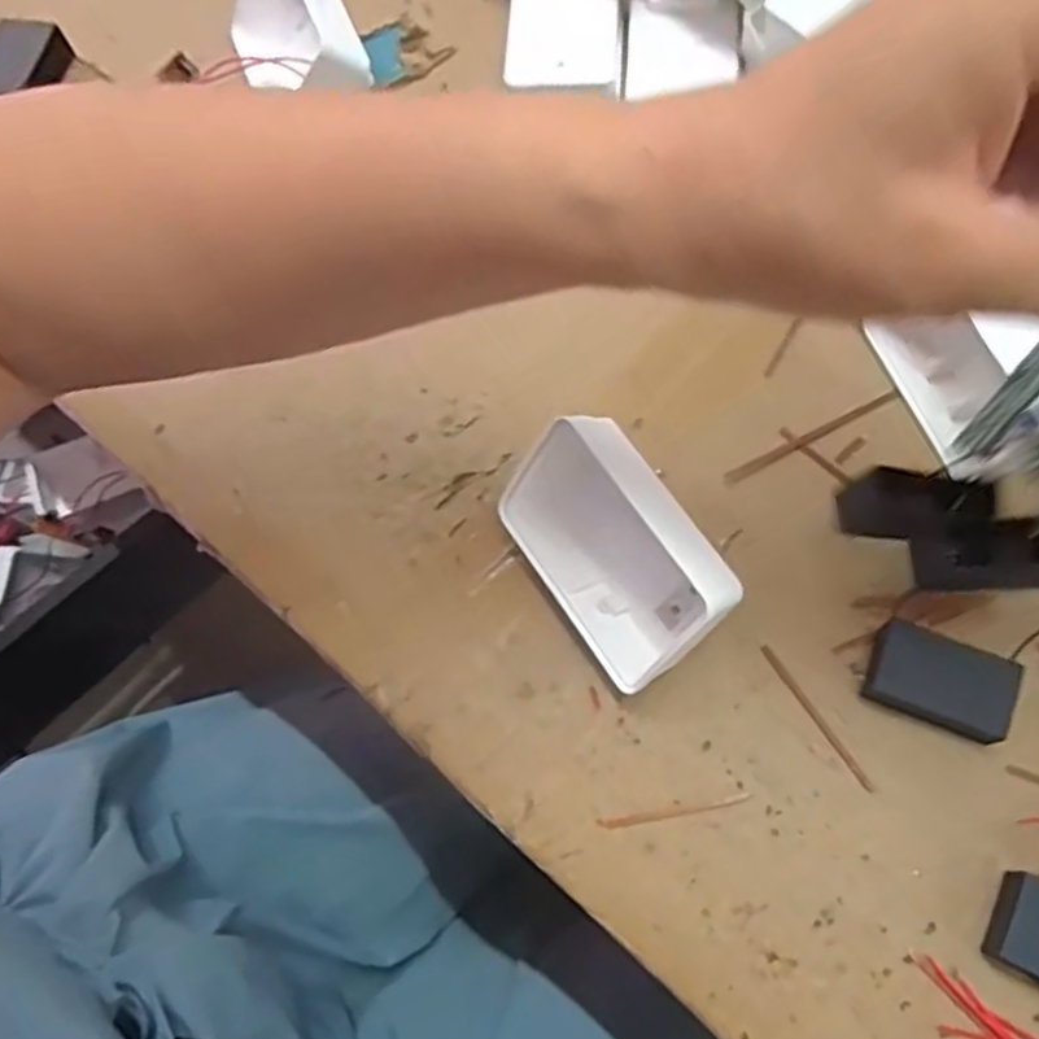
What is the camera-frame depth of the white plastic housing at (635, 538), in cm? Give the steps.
Edge pixels: (533, 450), (690, 651)
True size across the view: about 9.3 cm
Size in the image = sqrt((690 - 533)^2 + (651 - 450)^2) = 255 px
Focal length: about 870 px
Distance = focal length * true size / size in the image = 870 * 9.3 / 255 = 31.7 cm
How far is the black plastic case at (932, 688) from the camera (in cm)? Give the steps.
Edge pixels: (870, 655), (1015, 709)
True size across the view: about 5.6 cm
Size in the image = sqrt((1015 - 870)^2 + (709 - 655)^2) = 155 px
Distance = focal length * true size / size in the image = 870 * 5.6 / 155 = 31.4 cm
